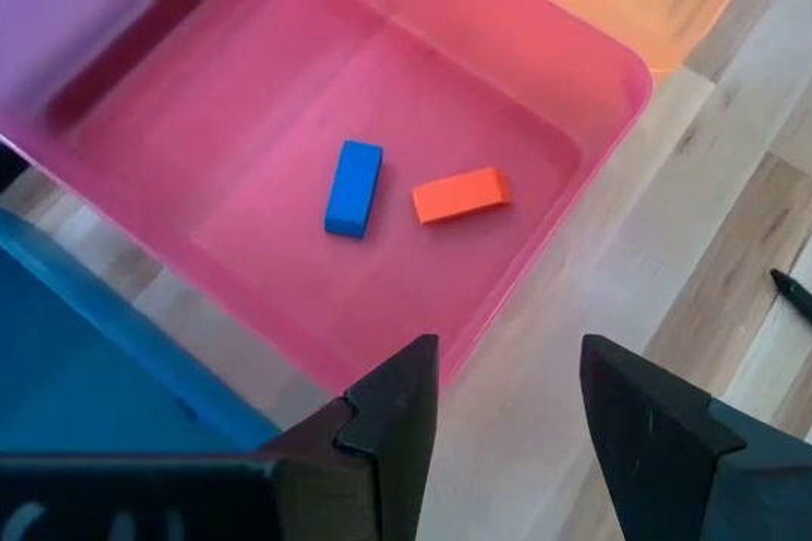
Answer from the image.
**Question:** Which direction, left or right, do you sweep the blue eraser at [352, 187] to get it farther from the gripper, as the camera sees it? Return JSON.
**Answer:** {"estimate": "left"}

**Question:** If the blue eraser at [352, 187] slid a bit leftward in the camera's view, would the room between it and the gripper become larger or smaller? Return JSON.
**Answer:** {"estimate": "larger"}

